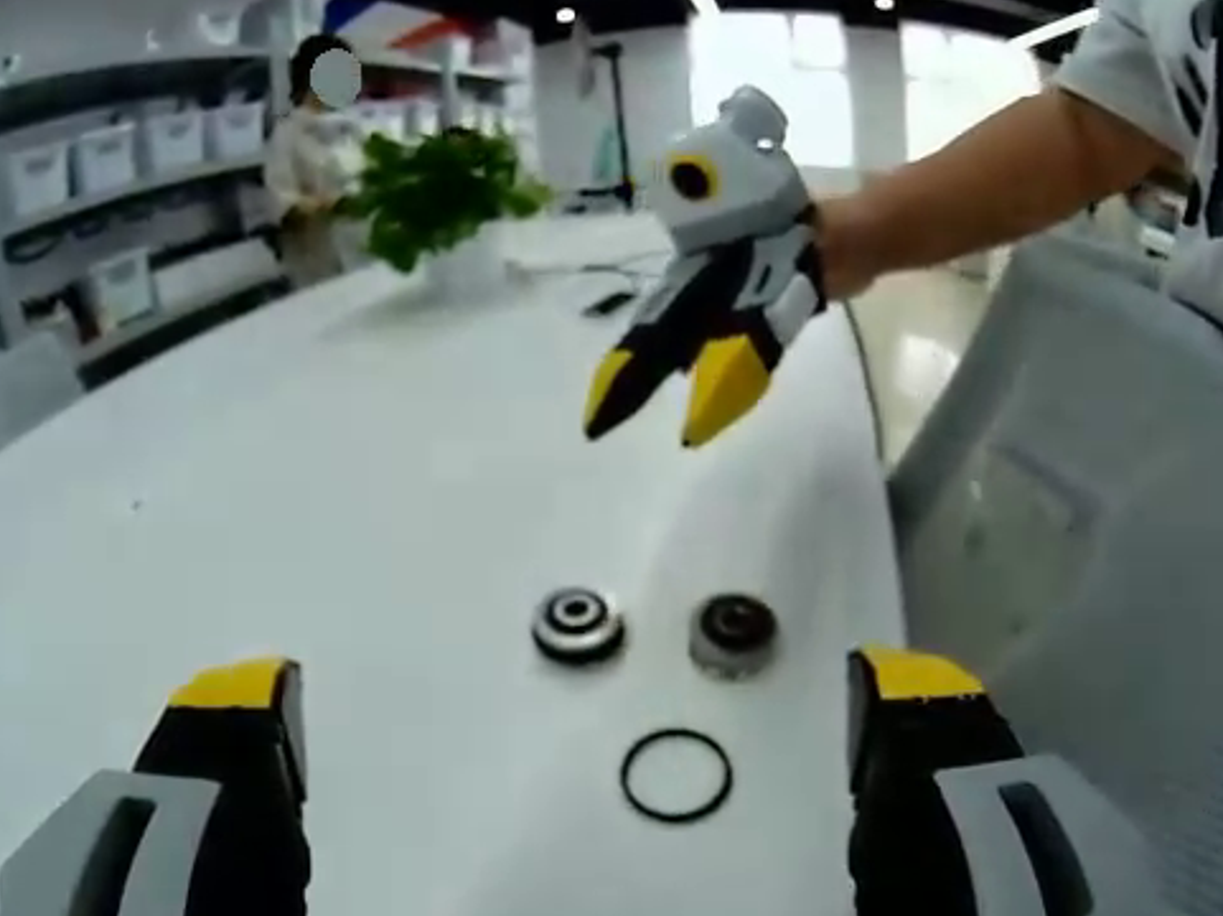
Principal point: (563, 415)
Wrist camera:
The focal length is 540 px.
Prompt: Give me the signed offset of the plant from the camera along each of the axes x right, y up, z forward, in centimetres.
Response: (-21.1, 33.6, 77.8)

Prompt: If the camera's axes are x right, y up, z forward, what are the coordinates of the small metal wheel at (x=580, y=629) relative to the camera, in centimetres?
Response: (0.8, -10.1, 23.3)

